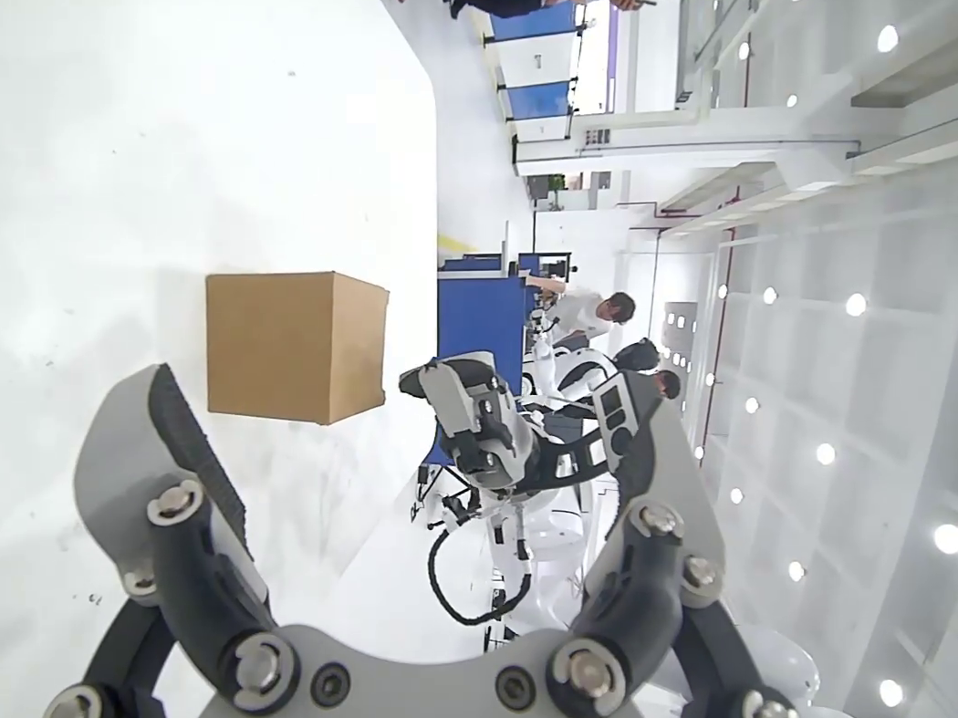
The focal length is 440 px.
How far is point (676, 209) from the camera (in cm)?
683.1
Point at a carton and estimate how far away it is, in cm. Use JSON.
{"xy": [293, 347], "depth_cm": 23.7}
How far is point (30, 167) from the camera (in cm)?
15.5
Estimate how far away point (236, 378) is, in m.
0.249
